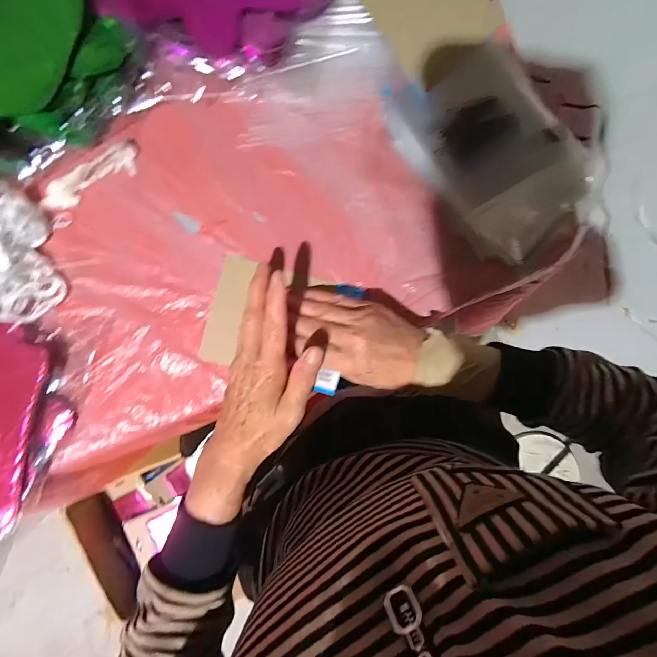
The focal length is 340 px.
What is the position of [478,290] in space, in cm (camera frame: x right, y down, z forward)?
(16.4, -4.1, 37.5)

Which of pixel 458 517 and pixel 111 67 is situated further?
pixel 111 67

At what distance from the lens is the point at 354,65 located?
0.344 m

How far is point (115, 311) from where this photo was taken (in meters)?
0.352

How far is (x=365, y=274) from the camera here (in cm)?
37.1

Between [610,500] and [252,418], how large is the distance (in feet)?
0.823

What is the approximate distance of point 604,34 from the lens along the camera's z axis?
60.8 centimetres

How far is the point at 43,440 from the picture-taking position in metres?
0.339

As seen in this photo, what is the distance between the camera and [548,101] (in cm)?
50.9

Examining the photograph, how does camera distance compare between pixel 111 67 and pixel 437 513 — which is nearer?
pixel 437 513

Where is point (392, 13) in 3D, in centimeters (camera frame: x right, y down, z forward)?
(8.5, -41.8, 45.6)

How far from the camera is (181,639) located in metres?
0.273

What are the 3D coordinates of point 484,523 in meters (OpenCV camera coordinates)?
(0.091, 0.113, 0.200)

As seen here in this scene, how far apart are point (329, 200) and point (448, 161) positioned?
0.130m

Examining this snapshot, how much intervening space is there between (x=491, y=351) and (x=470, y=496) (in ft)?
0.490

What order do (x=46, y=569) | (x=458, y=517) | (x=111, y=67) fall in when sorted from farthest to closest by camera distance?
(x=46, y=569) > (x=111, y=67) > (x=458, y=517)

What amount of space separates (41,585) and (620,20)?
201.8 cm

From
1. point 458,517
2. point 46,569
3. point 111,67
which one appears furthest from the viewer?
point 46,569

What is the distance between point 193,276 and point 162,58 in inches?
8.08

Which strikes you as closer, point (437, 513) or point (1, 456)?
point (437, 513)

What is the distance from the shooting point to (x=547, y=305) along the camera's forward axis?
780mm

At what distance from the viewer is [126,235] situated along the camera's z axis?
0.349 metres

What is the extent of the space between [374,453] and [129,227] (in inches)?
13.29
